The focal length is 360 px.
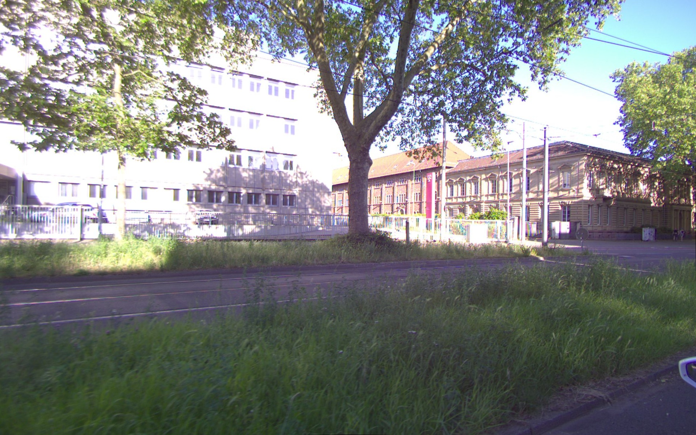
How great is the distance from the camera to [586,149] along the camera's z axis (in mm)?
43275

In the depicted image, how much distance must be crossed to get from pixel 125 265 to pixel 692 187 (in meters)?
82.1

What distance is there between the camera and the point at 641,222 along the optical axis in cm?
4661

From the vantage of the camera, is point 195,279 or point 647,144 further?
point 647,144

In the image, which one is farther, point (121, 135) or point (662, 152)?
point (662, 152)

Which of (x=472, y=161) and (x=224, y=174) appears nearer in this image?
(x=224, y=174)

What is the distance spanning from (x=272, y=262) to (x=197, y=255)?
209 cm

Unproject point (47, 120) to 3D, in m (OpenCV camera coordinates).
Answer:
(-10.90, -3.42, 12.83)

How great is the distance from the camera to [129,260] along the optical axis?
9492mm

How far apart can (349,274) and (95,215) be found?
26.1 metres

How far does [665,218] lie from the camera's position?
54119mm

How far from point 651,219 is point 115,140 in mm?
67249

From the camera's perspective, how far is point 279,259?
11.3 m

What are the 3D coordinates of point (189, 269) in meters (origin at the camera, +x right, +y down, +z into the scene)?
(-4.29, 1.26, 9.47)

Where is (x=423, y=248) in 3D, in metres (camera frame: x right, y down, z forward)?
(3.04, 1.14, 14.85)

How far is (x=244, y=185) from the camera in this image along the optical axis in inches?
1774

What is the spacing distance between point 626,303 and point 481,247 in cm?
1090

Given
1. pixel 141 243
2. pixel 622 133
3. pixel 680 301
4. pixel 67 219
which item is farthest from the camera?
pixel 622 133

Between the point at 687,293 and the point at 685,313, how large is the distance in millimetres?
1569

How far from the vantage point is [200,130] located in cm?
1468

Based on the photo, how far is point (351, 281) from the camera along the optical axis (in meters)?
8.72

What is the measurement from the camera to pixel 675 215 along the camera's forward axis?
5652cm

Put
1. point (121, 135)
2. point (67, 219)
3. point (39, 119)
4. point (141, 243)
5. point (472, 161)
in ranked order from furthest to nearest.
1. point (472, 161)
2. point (67, 219)
3. point (39, 119)
4. point (121, 135)
5. point (141, 243)
